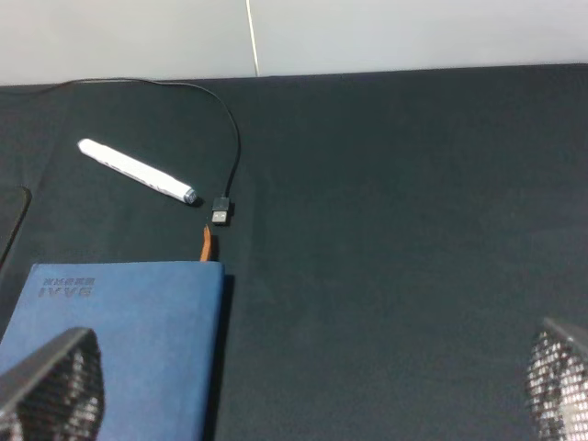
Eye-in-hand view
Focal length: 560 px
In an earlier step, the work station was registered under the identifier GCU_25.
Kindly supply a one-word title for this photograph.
Stationery
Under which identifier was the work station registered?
The work station was registered as GCU_25.
Estimate depth: the spot at (503,265).
around 46 centimetres
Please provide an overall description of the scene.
A blue notebook lies on a dark surface, with a white pen-like object and a black USB cable behind it. A small orange item protrudes from behind the notebook, and a pale wall or panel stands at the back. Parts of two textured gripper fingers are visible at the lower left and right edges.
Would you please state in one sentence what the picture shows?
The picture shows a blue notebook, a white pen-like object and a black USB cable on a dark surface, viewed between two gripper fingers.
